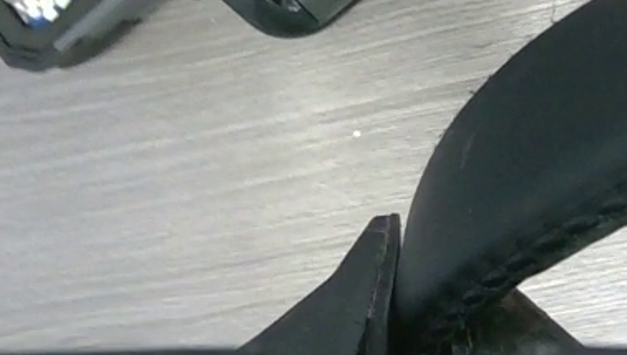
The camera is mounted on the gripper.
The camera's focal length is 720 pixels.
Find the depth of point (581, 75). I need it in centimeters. 7.5 cm
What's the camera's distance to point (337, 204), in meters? 0.379 m
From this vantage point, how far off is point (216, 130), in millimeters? 388 mm
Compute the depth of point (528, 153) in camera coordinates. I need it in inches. 3.0 in
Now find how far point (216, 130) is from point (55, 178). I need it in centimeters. 10.0 cm
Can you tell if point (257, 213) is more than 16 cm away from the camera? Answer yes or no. yes
